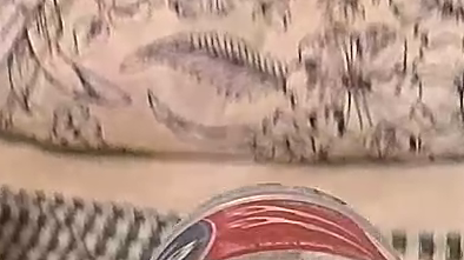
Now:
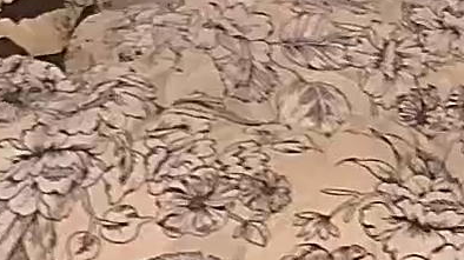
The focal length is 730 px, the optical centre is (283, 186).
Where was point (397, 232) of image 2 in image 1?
[429, 16]
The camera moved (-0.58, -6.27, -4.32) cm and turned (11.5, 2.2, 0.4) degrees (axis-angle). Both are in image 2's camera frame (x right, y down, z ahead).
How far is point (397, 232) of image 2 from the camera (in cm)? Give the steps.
In image 1: (429, 16)
Lens distortion: too large to triangulate
Depth ≈ 63.4 cm
